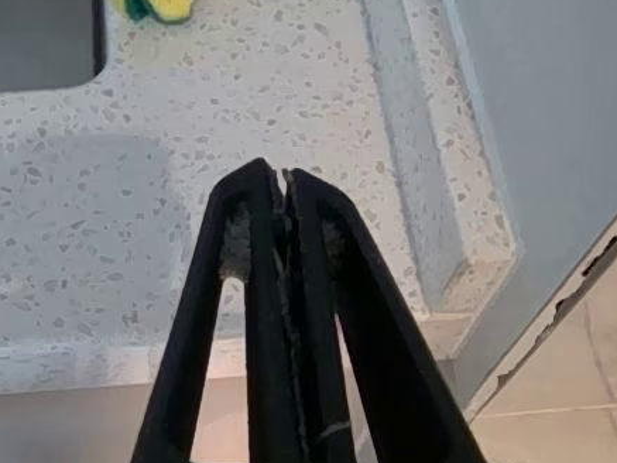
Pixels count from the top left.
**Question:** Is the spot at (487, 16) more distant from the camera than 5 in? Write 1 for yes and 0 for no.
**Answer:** 1

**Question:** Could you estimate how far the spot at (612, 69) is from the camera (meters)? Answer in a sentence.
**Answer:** The z-distance from the camera to the spot at (612, 69) is 0.199 m.

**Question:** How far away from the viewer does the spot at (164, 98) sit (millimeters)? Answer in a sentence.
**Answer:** The spot at (164, 98) has a depth from the camera of 302 mm.

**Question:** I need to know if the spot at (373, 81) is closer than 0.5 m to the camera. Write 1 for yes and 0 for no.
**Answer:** 1

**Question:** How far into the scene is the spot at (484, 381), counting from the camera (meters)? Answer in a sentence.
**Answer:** The z-distance from the camera to the spot at (484, 381) is 0.285 m.

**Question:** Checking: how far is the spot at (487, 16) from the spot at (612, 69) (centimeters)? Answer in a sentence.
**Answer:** The straight-line distance between the spot at (487, 16) and the spot at (612, 69) is 6.0 cm.

